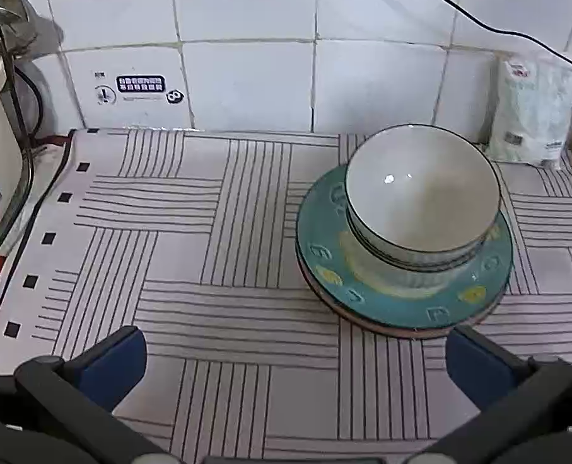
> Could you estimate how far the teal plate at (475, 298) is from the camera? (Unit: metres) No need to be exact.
0.38
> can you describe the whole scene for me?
a stack of light-coloured bowls sits on a teal plate with yellow and pale designs, on a surface covered in a striped line pattern. behind it is a white tiled wall with a small sticker on it, and a white plastic packet stands in the corner on the right. the dark tips of a gripper show at the bottom of the picture.
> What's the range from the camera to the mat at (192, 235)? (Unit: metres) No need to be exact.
0.47
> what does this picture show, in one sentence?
it shows bowls stacked on a teal plate on a line-patterned surface, in front of a white tiled wall, with a gripper's fingers at the bottom.
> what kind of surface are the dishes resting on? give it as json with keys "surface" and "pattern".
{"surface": "light-coloured covered tabletop or counter", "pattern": "blocks of dark parallel lines"}
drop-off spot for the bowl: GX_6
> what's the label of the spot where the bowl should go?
the bowl should go to GX_6.
